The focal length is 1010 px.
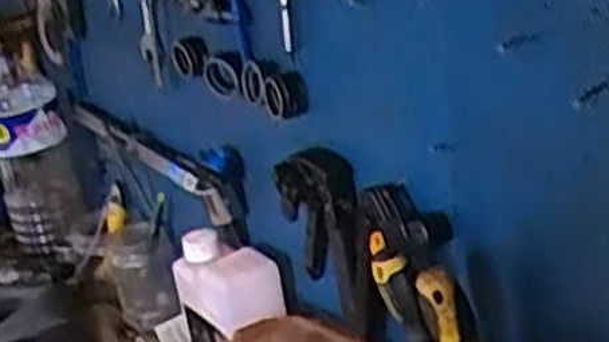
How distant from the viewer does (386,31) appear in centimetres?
79.0

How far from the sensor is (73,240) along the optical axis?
4.089 feet

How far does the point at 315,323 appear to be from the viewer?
92.8 cm

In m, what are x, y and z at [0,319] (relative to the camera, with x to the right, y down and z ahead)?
(-0.354, 0.174, 1.191)

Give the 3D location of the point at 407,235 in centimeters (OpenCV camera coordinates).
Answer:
(7.9, 4.9, 77.5)

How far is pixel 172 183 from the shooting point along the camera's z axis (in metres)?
1.092

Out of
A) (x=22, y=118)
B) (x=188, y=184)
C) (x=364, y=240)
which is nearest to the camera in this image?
(x=364, y=240)

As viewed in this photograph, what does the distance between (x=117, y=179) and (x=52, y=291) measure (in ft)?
0.499

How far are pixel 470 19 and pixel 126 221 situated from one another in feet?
2.186

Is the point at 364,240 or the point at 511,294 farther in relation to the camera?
the point at 364,240

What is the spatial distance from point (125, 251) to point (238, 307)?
0.260 m

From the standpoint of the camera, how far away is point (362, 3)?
789mm

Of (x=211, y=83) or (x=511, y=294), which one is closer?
(x=511, y=294)

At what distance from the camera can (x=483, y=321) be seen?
2.565 feet

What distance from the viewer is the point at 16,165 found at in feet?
4.440

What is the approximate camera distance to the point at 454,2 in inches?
27.53

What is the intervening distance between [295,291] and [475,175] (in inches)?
10.92

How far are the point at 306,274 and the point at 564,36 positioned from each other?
1.308 feet

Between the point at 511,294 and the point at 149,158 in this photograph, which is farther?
the point at 149,158

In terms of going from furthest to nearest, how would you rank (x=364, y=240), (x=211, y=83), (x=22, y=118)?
(x=22, y=118)
(x=211, y=83)
(x=364, y=240)

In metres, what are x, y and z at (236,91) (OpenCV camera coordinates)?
(-0.062, -0.073, 0.940)

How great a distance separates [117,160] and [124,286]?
0.149 m

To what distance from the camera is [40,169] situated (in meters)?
1.350
